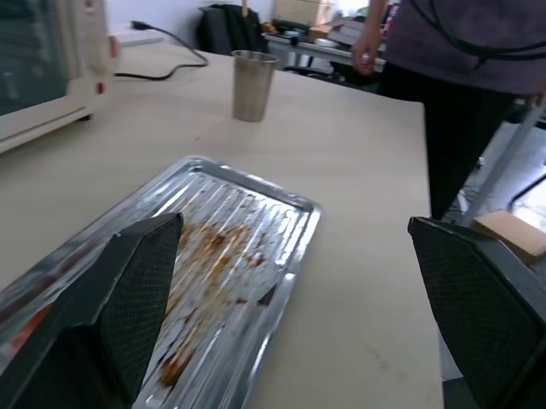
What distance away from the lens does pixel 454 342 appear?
0.078 meters

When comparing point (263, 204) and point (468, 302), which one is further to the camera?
point (263, 204)

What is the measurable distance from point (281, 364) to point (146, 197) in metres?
0.177

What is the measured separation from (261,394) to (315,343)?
0.046 metres

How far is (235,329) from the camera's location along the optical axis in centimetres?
19.3

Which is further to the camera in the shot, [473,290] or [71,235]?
[71,235]

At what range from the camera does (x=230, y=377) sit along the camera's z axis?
0.169 metres

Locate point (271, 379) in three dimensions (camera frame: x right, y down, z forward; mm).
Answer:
(2, 90, 173)

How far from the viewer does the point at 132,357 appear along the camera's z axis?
0.067 metres

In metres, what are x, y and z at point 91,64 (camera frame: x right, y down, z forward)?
(-0.179, -0.146, 0.334)

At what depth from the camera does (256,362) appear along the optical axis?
0.586 ft

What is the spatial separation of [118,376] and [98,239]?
7.55 inches

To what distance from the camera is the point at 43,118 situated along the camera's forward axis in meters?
0.315

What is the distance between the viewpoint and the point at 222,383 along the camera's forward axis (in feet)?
0.546

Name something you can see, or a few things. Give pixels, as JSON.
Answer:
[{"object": "person", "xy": [443, 42]}]

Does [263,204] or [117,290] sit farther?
[263,204]

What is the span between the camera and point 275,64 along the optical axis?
0.451 metres

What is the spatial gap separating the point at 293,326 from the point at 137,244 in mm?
153
